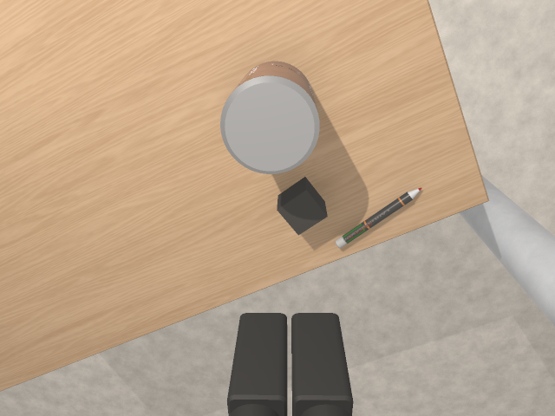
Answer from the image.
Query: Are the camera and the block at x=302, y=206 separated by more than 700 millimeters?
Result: no
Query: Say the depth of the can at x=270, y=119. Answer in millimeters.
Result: 290 millimeters
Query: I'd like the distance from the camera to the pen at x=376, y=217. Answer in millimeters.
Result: 433 millimeters
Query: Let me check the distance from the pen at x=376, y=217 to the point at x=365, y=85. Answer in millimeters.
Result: 140 millimeters
